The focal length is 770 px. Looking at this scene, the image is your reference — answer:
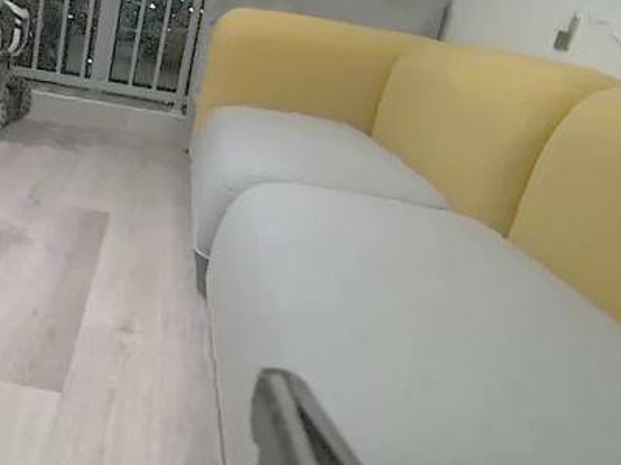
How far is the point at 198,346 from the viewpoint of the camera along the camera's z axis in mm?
1677

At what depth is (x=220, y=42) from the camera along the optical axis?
2.918 meters

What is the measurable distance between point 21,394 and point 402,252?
690 mm

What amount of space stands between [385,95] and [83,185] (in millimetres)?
1112

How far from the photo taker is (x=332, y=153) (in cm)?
217.8

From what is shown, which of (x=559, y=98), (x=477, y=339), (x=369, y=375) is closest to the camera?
(x=369, y=375)

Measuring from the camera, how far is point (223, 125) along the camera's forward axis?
94.45 inches

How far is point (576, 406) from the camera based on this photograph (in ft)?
3.053

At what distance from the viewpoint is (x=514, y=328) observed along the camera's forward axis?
3.694ft

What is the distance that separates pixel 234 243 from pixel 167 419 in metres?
0.369

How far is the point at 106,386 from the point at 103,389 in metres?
0.015

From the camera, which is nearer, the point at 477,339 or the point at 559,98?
the point at 477,339

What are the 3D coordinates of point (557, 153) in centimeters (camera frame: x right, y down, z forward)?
(47.6, -15.5, 176.1)

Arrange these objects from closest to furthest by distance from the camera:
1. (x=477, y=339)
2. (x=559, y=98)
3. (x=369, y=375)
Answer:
1. (x=369, y=375)
2. (x=477, y=339)
3. (x=559, y=98)

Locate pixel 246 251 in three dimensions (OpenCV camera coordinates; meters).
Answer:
(-0.110, 0.034, 1.391)

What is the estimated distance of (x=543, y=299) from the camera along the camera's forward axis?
1.293 m

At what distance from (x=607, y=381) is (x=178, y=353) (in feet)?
2.743

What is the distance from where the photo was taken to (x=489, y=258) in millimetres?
1453

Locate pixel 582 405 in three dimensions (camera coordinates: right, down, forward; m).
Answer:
(0.285, 0.190, 0.943)

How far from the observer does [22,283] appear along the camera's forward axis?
5.734ft

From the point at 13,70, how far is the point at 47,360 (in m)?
2.472
